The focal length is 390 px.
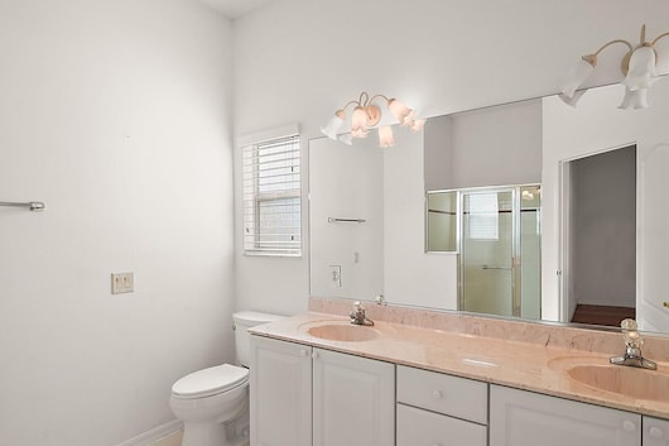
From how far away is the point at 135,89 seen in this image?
2434 millimetres

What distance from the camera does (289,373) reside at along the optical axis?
1877 millimetres

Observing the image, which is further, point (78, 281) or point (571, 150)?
point (78, 281)

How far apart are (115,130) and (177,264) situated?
88 cm

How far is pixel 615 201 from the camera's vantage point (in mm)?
1534

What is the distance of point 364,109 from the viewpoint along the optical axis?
2209mm

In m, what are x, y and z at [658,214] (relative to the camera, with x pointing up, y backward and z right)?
(0.03, -1.43, 1.24)

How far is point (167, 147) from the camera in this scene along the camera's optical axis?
2.59m

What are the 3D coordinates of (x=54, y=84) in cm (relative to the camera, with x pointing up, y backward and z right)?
(71, -210, -144)

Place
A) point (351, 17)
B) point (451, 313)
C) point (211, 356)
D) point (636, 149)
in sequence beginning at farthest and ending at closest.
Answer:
point (211, 356), point (351, 17), point (451, 313), point (636, 149)

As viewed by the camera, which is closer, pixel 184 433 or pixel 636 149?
pixel 636 149

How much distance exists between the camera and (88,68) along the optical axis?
7.31 ft

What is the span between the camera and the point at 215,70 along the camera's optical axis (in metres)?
2.86

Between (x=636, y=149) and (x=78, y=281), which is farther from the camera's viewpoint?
(x=78, y=281)

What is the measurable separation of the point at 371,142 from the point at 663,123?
52.1 inches

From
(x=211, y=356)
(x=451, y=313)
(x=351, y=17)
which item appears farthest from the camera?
(x=211, y=356)

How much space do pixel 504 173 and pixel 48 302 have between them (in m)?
2.35

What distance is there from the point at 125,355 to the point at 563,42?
2794 millimetres

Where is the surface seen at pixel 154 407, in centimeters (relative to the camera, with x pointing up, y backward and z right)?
(-116, -247, -112)

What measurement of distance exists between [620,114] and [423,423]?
1447 mm

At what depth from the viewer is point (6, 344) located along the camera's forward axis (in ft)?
6.26

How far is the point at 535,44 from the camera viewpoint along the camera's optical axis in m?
1.73

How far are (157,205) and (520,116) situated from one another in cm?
214
